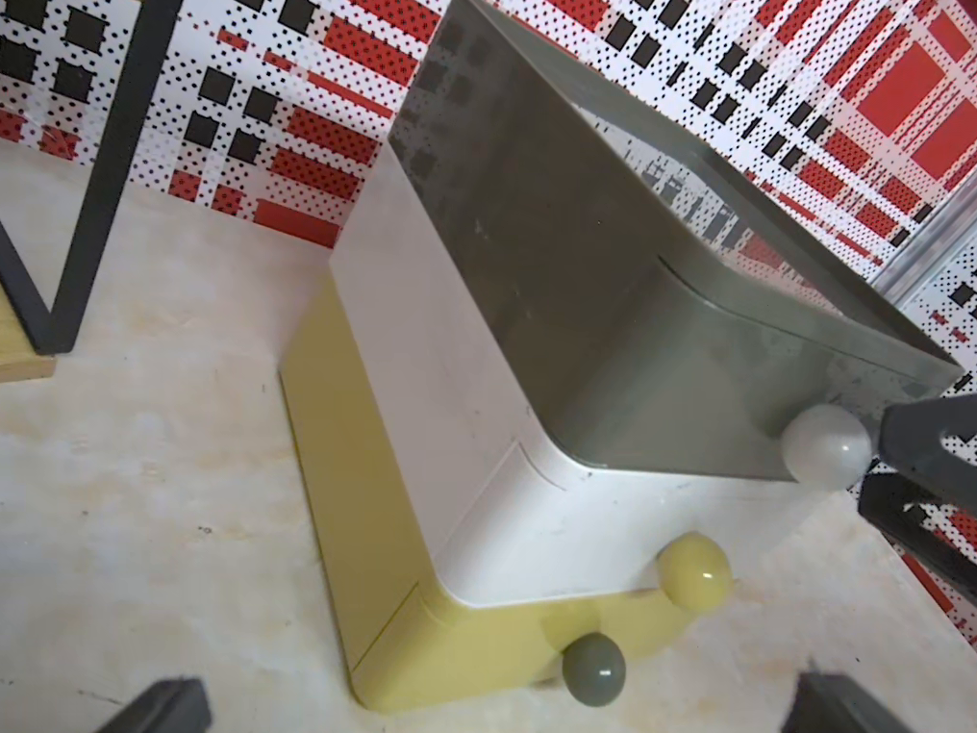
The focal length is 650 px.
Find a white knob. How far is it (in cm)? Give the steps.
Position in the image: (824, 440)
Opposite edges: (790, 472), (861, 425)
Size in pixels = sqrt((861 - 790)**2 + (472 - 425)**2) = 85 px
Real size ~ 2.8 cm
Distance from the camera = focal length * real size / size in pixels = 650 * 2.8 / 85 = 21.4 cm
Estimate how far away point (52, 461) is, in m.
0.265
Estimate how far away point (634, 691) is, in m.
0.349
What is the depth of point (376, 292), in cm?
29.7
